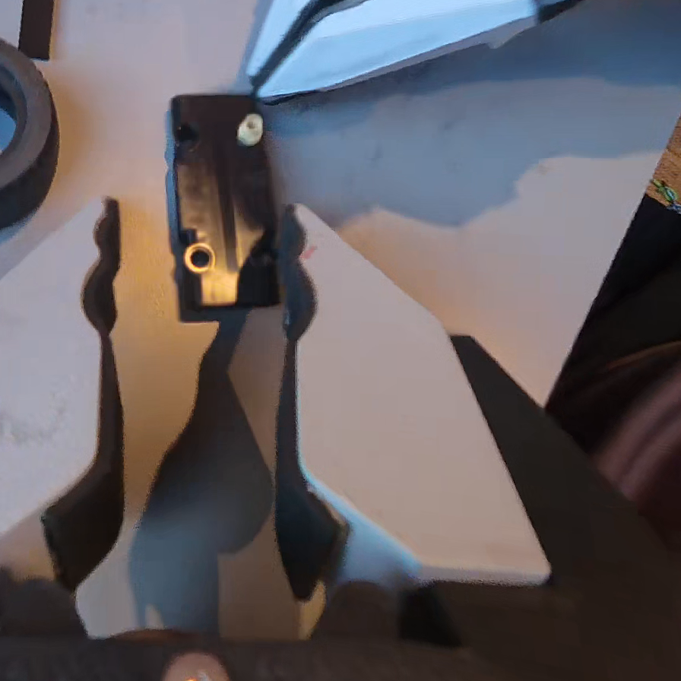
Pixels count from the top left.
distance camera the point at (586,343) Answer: 29.1 centimetres
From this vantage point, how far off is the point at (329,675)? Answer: 5.6 centimetres
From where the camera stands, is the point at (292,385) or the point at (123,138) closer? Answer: the point at (292,385)
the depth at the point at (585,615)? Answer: 6.9 centimetres
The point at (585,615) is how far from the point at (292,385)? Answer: 4.0 centimetres
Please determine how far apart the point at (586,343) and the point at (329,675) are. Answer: 25.7 centimetres
